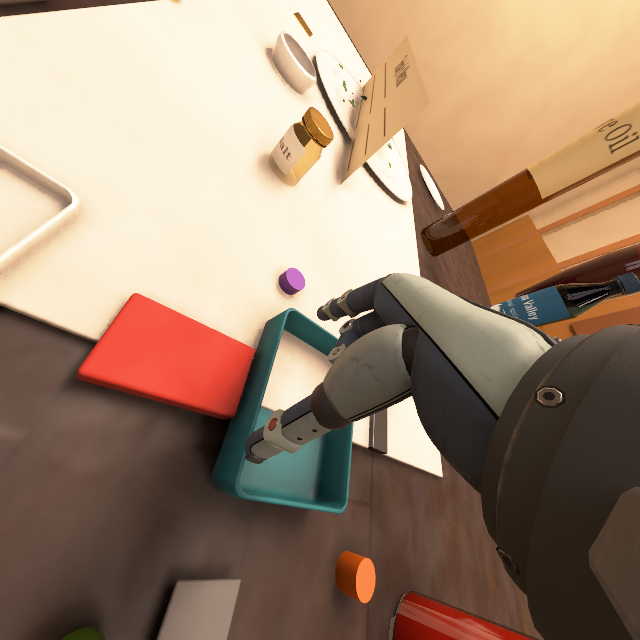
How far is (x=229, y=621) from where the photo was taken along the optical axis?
0.462 feet

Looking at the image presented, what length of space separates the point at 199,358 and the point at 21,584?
117 mm

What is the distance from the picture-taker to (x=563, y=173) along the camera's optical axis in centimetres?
56.3

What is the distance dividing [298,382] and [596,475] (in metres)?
0.22

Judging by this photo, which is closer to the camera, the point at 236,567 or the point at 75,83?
the point at 236,567

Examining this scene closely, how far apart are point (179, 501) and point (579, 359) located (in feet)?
0.66

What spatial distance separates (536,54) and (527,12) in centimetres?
23.2

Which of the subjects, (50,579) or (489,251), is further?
(489,251)

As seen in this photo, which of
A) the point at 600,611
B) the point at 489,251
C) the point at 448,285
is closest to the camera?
the point at 600,611

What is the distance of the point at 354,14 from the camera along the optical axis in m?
1.56

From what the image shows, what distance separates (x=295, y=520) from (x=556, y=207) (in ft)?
10.67

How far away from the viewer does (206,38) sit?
1.036 feet

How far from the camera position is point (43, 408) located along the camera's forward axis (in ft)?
0.41

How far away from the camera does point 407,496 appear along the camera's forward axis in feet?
1.01

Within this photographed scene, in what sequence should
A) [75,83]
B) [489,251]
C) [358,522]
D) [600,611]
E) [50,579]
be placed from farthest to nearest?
[489,251], [358,522], [75,83], [50,579], [600,611]

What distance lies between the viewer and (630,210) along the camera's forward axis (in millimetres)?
1854

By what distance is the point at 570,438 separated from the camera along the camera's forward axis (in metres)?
0.03

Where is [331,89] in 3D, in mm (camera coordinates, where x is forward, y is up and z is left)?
(578, 539, -27)

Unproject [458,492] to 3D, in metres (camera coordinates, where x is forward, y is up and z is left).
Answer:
(0.402, -0.281, -0.226)

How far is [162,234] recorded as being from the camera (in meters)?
0.19

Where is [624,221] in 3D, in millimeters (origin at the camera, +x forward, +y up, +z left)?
(1845, 736, -2274)

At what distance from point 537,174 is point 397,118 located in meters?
0.42

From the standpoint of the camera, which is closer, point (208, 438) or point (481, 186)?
point (208, 438)
